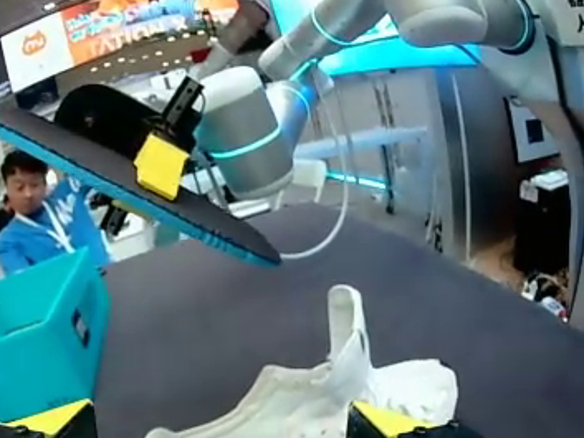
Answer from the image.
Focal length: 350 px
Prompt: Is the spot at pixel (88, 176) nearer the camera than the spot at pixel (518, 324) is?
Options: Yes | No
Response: Yes

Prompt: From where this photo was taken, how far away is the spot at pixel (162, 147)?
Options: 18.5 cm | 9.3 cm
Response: 18.5 cm

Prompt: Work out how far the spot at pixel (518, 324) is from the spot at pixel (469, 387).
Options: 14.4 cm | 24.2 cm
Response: 14.4 cm

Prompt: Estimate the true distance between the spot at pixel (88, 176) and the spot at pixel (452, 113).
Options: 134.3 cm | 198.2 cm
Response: 198.2 cm

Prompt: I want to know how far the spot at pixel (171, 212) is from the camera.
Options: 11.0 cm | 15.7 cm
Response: 15.7 cm

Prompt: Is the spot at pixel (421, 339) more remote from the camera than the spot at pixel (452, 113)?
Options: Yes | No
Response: No

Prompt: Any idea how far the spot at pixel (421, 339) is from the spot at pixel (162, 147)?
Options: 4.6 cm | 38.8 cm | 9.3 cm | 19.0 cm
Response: 38.8 cm

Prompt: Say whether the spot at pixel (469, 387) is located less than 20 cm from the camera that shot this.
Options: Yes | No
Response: No

